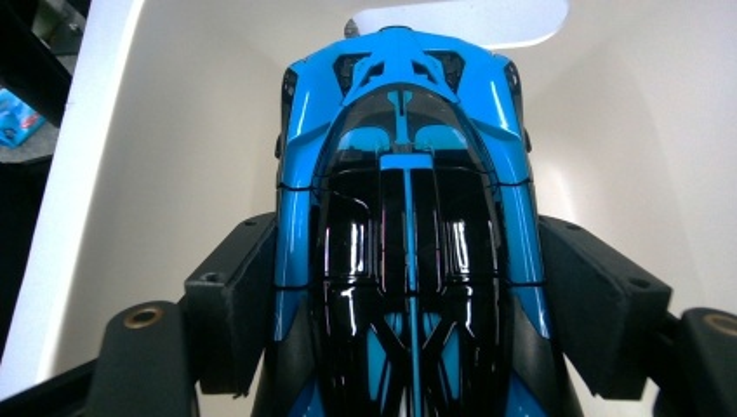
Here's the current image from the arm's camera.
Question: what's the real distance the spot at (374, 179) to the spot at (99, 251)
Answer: 24.2cm

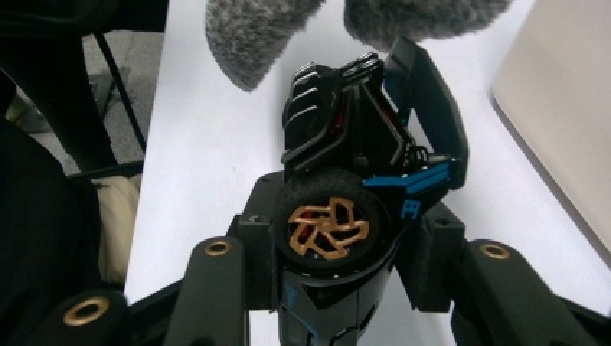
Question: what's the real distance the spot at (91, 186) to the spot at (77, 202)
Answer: 6.0cm

